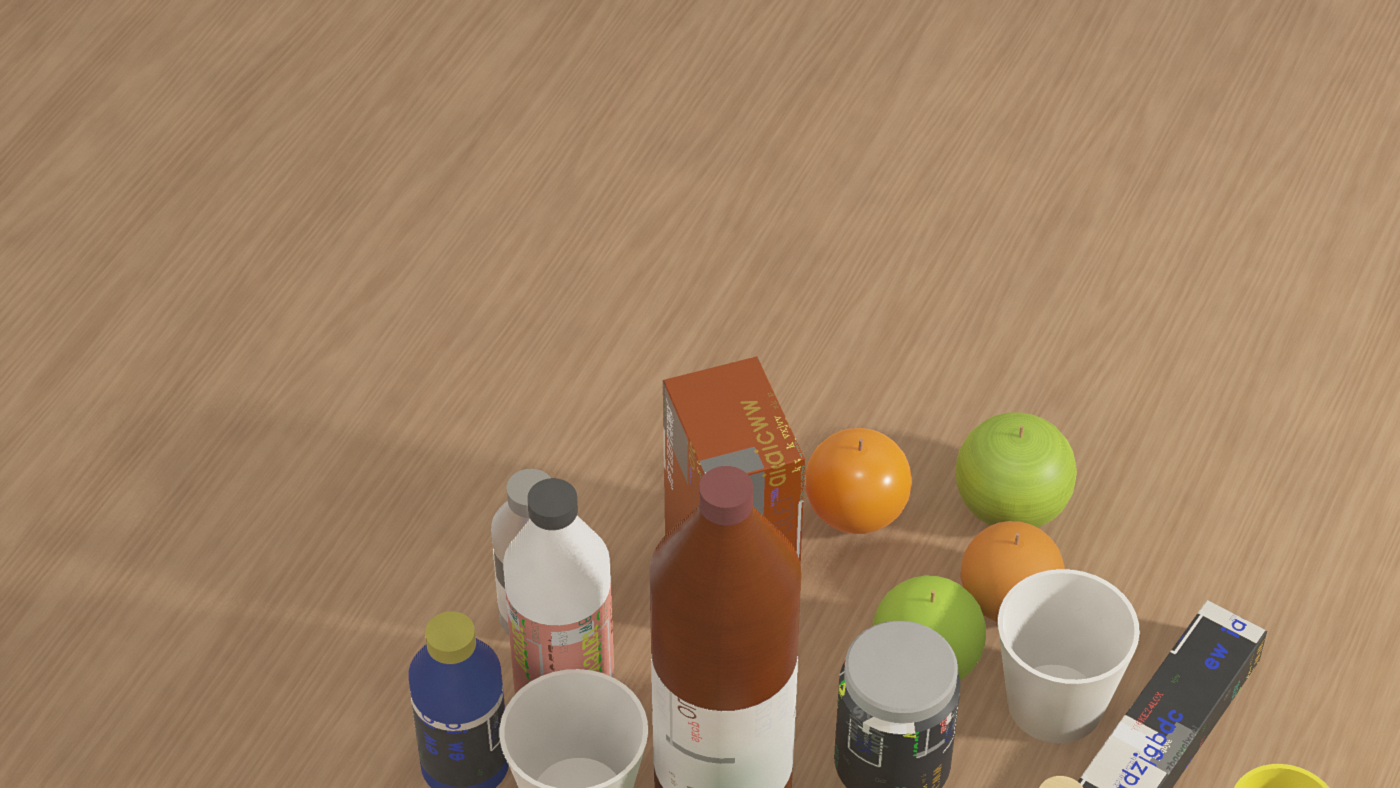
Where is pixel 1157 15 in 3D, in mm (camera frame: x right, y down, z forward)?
(372, -308, 2272)

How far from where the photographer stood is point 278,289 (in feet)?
6.804

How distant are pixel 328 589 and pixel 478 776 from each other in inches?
7.90

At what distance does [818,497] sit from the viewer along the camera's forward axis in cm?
189.1

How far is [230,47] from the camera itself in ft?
7.374

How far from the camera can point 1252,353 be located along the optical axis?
203.2 centimetres

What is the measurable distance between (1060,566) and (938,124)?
0.475m

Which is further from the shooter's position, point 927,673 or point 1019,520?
point 1019,520

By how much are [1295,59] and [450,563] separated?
82.3 centimetres

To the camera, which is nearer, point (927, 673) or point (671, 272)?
point (927, 673)

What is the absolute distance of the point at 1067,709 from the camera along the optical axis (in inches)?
69.63

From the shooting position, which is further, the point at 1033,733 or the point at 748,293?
the point at 748,293

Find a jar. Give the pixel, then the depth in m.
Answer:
(897, 708), 1.696 m

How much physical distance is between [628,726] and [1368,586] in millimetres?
524

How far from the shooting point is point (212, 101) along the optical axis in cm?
220.6

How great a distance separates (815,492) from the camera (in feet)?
6.209

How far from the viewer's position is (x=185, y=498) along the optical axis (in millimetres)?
1944

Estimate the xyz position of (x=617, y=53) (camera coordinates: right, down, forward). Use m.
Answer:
(-0.066, -0.274, 2.243)
